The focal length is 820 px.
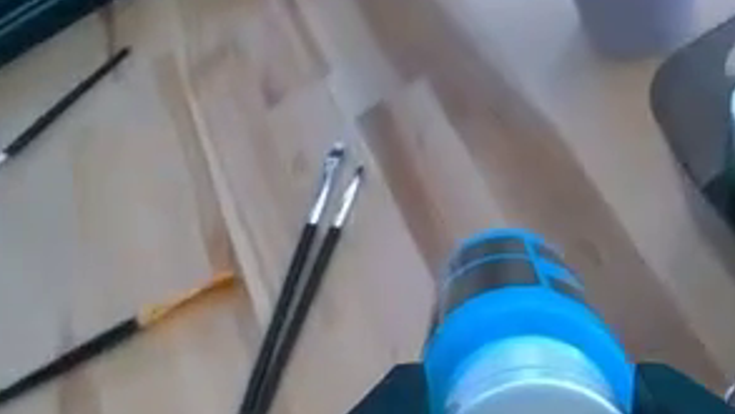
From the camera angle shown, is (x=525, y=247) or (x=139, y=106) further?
(x=139, y=106)

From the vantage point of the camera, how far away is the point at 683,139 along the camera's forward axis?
288mm

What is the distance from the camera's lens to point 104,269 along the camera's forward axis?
1.549ft

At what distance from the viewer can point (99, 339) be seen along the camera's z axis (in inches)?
17.32

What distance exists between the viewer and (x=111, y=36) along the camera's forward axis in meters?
0.59

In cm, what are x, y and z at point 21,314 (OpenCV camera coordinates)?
(-19.3, 6.2, 47.9)

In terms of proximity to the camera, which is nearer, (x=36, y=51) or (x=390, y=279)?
(x=390, y=279)

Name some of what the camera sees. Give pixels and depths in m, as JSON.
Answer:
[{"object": "blue paint bottle", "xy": [518, 405], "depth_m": 0.090}]

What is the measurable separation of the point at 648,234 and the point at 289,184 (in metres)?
0.20

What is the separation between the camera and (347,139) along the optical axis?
1.475ft

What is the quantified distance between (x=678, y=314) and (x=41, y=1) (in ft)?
1.61

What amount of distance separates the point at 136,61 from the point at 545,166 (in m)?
0.30

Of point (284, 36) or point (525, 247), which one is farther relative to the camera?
point (284, 36)

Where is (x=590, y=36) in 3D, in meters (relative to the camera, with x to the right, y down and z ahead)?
(0.113, -0.086, 0.405)

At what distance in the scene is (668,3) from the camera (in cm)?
36.9

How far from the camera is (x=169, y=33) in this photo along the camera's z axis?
560 millimetres

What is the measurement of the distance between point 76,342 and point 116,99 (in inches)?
6.75

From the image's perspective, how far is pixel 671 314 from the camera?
1.066 ft
